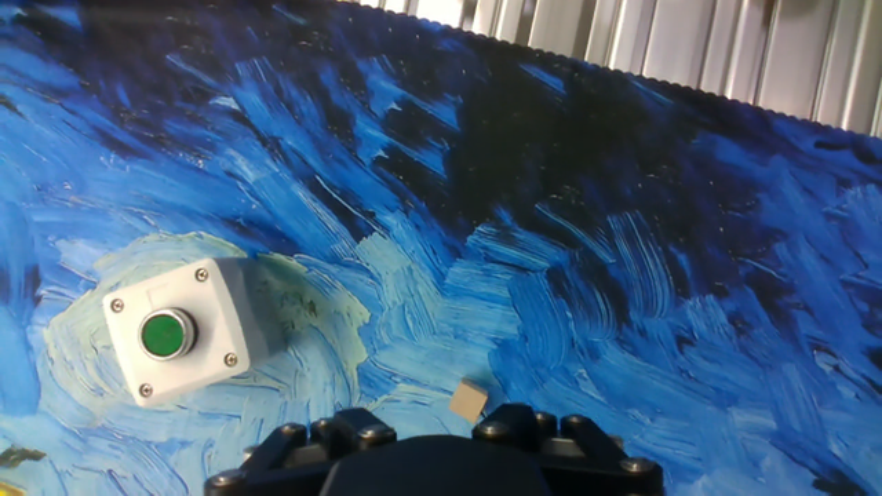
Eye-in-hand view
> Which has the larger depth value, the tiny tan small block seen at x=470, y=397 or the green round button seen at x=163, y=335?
The tiny tan small block, by depth.
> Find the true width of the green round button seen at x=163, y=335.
Somewhere near 2.5cm.
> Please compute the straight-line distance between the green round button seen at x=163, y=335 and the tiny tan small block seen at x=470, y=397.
Just about 18.4cm.
